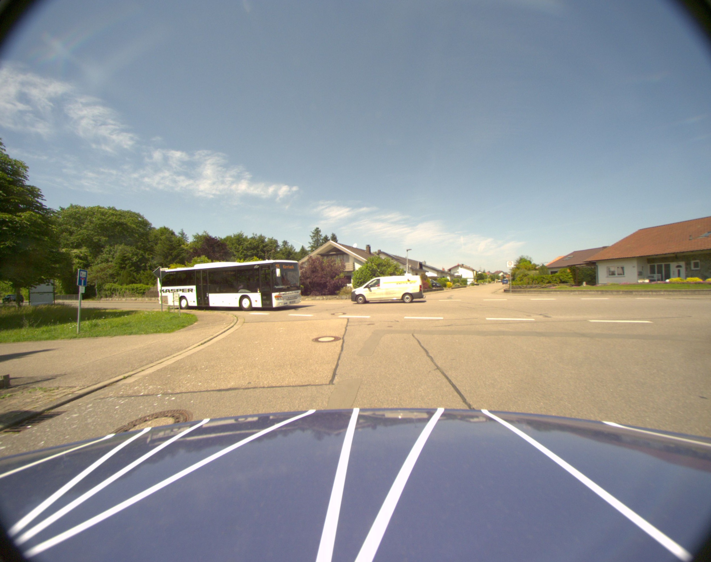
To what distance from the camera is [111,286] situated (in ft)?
128

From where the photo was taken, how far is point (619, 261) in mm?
30705

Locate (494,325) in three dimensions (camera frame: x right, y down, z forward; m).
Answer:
(4.70, 1.41, 8.55)

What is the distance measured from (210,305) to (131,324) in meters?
5.73

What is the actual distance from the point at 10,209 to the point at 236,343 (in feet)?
53.8

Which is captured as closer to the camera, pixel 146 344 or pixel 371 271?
pixel 146 344

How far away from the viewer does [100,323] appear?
502 inches

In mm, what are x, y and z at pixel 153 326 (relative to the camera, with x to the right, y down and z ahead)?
(-8713, 1848, 10712)

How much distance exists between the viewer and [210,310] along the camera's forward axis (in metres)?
18.5

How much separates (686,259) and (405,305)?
32167mm

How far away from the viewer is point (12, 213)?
38.6 feet

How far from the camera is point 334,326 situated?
9578 mm

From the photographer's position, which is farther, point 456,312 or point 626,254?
point 626,254

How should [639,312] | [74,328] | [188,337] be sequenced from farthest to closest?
1. [74,328]
2. [639,312]
3. [188,337]

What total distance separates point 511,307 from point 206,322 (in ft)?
50.8

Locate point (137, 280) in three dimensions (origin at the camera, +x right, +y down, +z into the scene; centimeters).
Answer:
(-3541, -48, 4020)

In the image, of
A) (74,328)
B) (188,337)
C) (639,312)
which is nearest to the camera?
(188,337)

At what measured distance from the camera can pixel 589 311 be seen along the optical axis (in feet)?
36.0

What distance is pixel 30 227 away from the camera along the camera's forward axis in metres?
12.2

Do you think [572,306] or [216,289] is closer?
[572,306]

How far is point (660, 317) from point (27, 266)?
27.6 metres

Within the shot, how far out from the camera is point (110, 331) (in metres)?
10.3

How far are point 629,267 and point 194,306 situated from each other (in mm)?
45608
